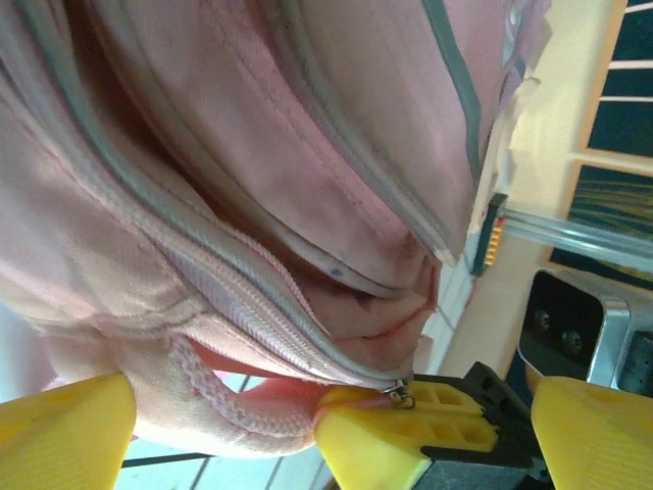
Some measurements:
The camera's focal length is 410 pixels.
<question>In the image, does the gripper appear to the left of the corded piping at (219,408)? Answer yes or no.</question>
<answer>No</answer>
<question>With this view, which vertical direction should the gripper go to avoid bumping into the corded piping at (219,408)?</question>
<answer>Up</answer>
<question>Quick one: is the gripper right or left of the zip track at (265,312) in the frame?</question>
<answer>Right</answer>
